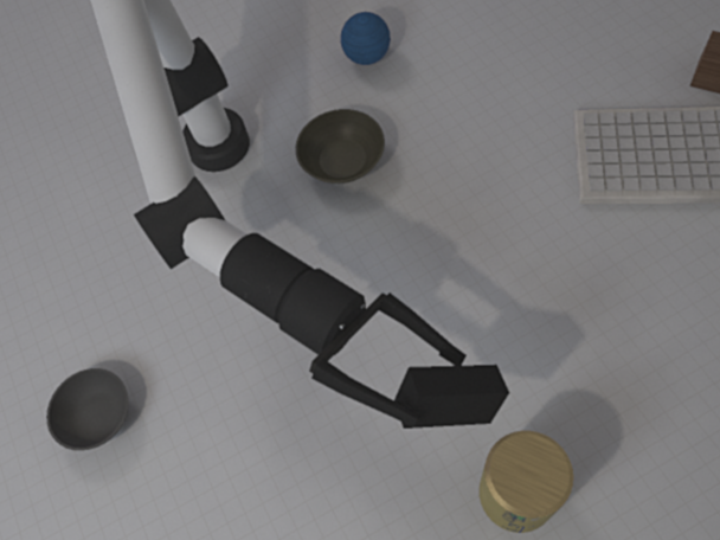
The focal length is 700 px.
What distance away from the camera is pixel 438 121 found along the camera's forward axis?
35.94 inches

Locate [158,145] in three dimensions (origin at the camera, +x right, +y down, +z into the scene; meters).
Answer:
(-0.188, -0.116, 0.656)

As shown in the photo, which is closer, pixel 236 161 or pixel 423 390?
pixel 423 390

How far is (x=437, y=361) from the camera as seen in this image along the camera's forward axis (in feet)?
2.505

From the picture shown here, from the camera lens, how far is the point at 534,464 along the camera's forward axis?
59.7cm

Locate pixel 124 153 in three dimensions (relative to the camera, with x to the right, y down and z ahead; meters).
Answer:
(-0.315, -0.156, 0.943)

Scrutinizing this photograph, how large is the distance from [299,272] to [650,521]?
41.1cm

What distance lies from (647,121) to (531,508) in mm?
509

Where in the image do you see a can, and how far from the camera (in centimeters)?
(525, 481), 59.1 centimeters

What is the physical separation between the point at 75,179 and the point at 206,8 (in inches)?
12.94

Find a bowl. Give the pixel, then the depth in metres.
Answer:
[340,146], 0.906 metres

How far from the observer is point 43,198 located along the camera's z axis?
0.923 meters

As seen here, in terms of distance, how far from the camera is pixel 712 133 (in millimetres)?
842

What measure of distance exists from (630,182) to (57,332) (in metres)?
0.695

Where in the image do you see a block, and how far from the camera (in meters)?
(454, 394), 0.567 meters

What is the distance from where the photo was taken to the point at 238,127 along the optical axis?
89.8 cm

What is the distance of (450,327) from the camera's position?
2.561ft

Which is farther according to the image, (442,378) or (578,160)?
(578,160)

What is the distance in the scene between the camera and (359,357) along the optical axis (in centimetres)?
77.5

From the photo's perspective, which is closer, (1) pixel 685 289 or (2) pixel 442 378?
(2) pixel 442 378
